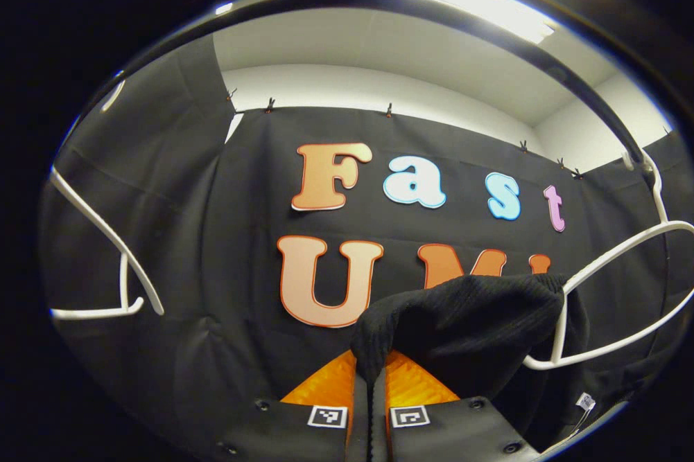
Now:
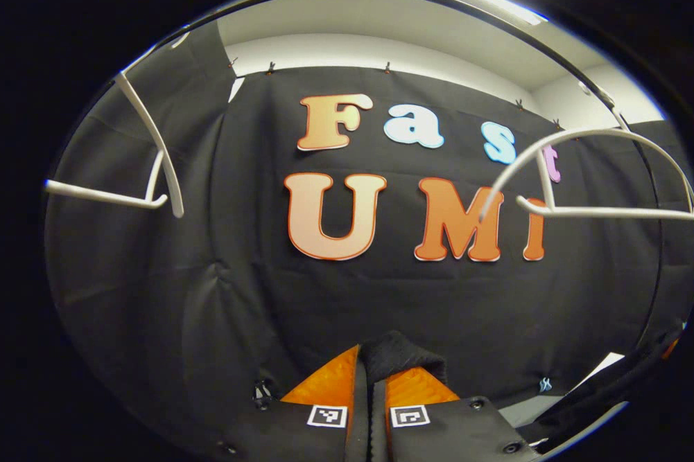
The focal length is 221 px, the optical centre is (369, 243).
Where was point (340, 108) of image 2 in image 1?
[338, 160]
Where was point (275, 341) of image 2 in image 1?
[266, 395]
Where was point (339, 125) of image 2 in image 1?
[336, 181]
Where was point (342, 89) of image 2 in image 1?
[341, 136]
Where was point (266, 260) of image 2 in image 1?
[257, 321]
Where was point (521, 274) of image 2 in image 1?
hidden
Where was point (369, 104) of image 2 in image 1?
[369, 155]
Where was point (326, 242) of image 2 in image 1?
[320, 310]
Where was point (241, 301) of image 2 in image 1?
[232, 356]
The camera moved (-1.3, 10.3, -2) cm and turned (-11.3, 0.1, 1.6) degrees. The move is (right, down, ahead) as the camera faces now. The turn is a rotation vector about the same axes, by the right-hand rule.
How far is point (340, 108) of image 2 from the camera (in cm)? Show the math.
Same point in image 1: (338, 160)
Lens distortion: too large to triangulate
Depth by eye ~ 71.5 cm
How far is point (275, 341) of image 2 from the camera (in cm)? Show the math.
Same point in image 1: (266, 395)
Lens distortion: too large to triangulate
Depth by eye ~ 67.3 cm
